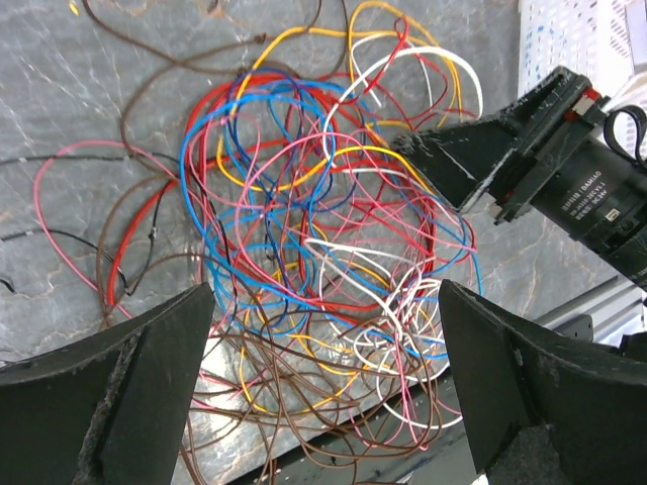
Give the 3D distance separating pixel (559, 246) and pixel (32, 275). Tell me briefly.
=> Approximately 53.4 cm.
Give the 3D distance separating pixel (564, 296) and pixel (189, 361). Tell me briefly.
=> Approximately 51.5 cm.
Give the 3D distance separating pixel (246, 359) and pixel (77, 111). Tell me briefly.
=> Approximately 17.2 cm.
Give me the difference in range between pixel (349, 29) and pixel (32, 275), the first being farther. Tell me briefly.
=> 11.2 cm behind.
